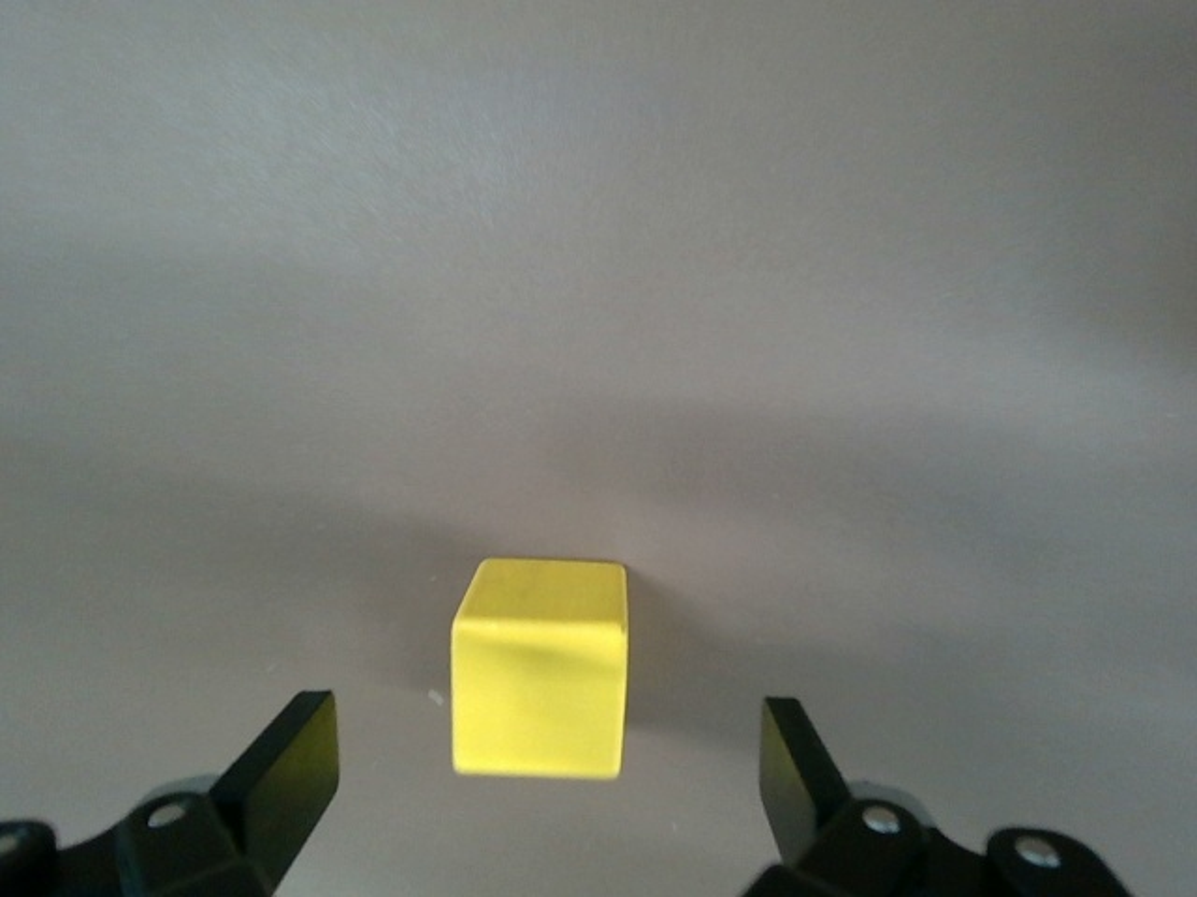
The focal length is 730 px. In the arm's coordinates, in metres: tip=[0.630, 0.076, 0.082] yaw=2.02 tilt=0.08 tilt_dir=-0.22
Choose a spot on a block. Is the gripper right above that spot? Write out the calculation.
Block: at (537, 625)
Spot straight below the gripper: (571, 635)
Error right in the image ≈ -0.010 m
Error up in the image ≈ 0.003 m
Image right, in the arm's axes = (cos(yaw), sin(yaw)) = (cos(2.02), sin(2.02)) = (-0.434, 0.901)
Image up, in the arm's axes = (-sin(yaw), cos(yaw)) = (-0.901, -0.434)
Move = error right × image right + error up × image up = -0.010 × (-0.434, 0.901) + 0.003 × (-0.901, -0.434) = (0.002, -0.010) m
Target = tip + move = (0.630, 0.076) + (0.002, -0.010) = (0.632, 0.066) m
Distance to move = √(0.002² + (-0.010)²) = 0.010 m
Lined up (within 0.02 m)? 0.010 < 0.02, so yes
